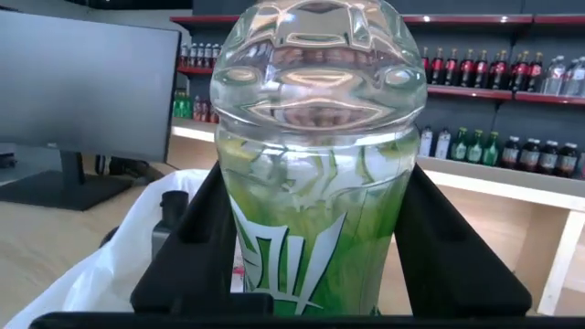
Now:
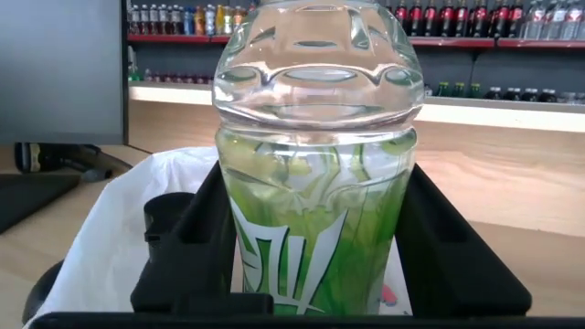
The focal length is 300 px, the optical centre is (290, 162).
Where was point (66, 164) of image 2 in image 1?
[126, 172]
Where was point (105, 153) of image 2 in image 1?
[152, 168]
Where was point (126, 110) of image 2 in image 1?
[165, 141]
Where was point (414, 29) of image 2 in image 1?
[435, 78]
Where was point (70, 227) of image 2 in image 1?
[122, 211]
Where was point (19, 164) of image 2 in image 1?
[97, 168]
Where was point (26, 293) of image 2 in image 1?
[94, 241]
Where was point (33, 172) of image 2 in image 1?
[104, 174]
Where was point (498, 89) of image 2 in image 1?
[517, 139]
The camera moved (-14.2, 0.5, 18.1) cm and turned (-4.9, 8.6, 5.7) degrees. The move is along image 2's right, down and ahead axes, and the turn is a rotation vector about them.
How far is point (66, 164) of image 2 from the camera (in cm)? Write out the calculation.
Match in image 1: (126, 172)
Lens distortion: small
Corrected for the turn = (126, 172) rotated by (4.9, -8.6, -5.7) degrees = (63, 166)
Disparity in x = 63 − 66 = -3 px, too small to triangulate
Estimated depth ≈ 57.8 cm
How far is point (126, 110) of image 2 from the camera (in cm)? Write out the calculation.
Match in image 1: (165, 141)
Lens distortion: small
Corrected for the turn = (165, 141) rotated by (4.9, -8.6, -5.7) degrees = (104, 128)
Disparity in x = 104 − 126 = -22 px
Pixels from centre = 104 − 290 = -186 px
Depth = (focal length × move right − pixels from centre × move ahead) / disparity = (300 × (-14.2) − (-186) × 18.1) / (-22) = (-4260 − (-3366.6)) / (-22) = -893.4 / (-22) = 40.6 cm
